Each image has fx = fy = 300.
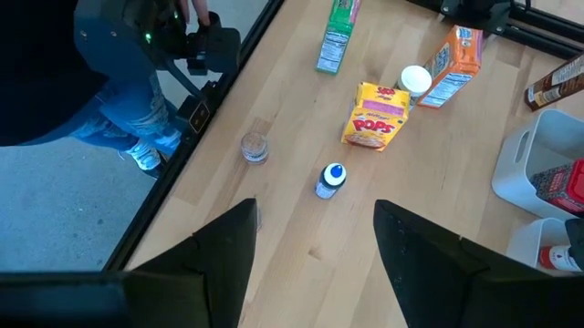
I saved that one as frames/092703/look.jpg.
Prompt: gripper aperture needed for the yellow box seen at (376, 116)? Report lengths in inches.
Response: 2.9

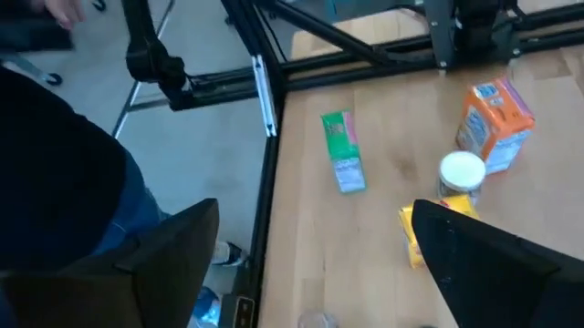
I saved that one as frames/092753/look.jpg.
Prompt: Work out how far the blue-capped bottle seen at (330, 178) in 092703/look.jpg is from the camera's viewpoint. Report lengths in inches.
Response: 15.2

